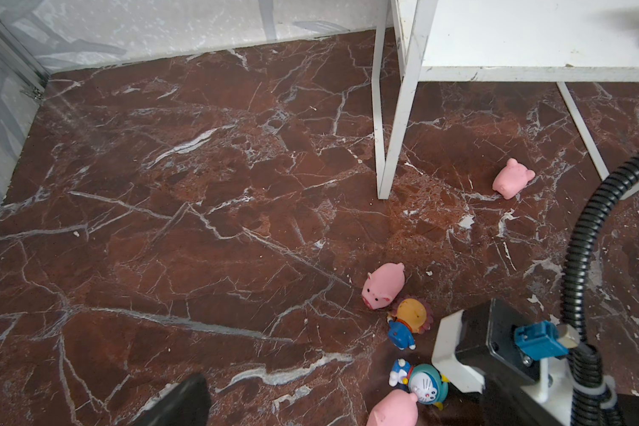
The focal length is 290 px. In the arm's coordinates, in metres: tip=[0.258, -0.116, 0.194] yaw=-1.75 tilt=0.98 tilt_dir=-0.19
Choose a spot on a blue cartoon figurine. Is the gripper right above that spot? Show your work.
Blue cartoon figurine: at (424, 381)
Where the gripper would land: (340, 395)
Gap right in the picture ≈ 0.071 m
Gap up in the picture ≈ 0.008 m
Picture right, in the arm's axes = (cos(yaw), sin(yaw)) = (cos(-1.75), sin(-1.75)) = (-0.178, -0.984)
Picture up, in the arm's axes = (-sin(yaw), cos(yaw)) = (0.984, -0.178)
Move = gap right × picture right + gap up × picture up = 0.071 × (-0.178, -0.984) + 0.008 × (0.984, -0.178) = (-0.005, -0.071) m
New position = tip + move = (0.258, -0.116) + (-0.005, -0.071) = (0.253, -0.187) m
Distance to move = √((-0.005)² + (-0.071)²) = 0.071 m
Lined up (within 0.02 m)? 0.071 ≥ 0.02, so no
